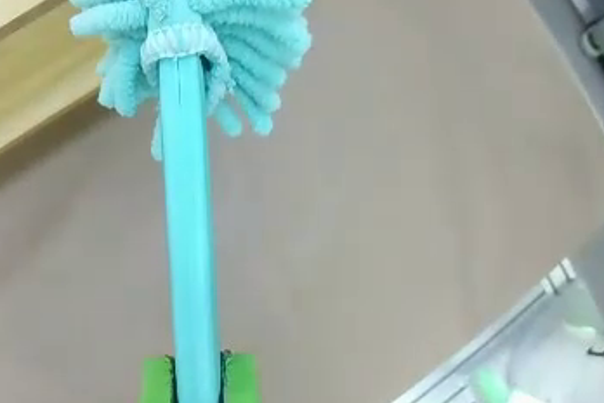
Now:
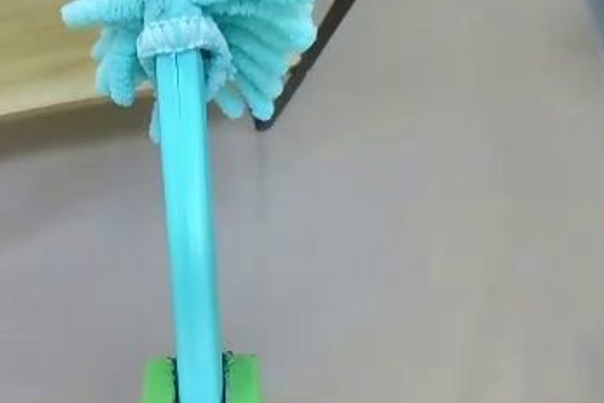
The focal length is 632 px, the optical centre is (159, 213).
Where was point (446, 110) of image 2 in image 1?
[347, 1]
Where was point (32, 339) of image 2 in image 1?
[97, 310]
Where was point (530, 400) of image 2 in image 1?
[508, 201]
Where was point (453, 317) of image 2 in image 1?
[417, 159]
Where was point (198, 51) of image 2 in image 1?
moved
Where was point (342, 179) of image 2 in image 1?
[287, 87]
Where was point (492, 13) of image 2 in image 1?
out of view
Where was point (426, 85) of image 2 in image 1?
out of view
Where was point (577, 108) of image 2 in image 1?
out of view
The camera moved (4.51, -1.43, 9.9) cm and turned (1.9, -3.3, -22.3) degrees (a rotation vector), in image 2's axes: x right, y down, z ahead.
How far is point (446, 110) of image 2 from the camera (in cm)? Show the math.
In image 1: (347, 1)
Lens distortion: too large to triangulate
Estimated depth ≈ 54.3 cm
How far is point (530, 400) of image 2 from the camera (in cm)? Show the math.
In image 1: (508, 201)
Lens distortion: too large to triangulate
Estimated depth ≈ 51.2 cm
